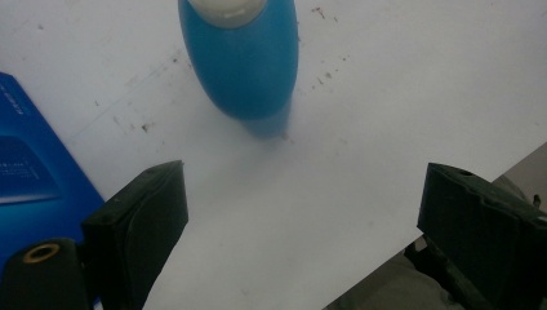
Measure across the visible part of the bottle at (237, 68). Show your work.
Real span ≈ 4.8 cm
Endpoints: (194, 68), (297, 68)
Span in the image = 297 - 194 = 103 px
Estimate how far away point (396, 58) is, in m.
0.28
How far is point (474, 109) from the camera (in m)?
0.28
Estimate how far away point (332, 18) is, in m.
0.28
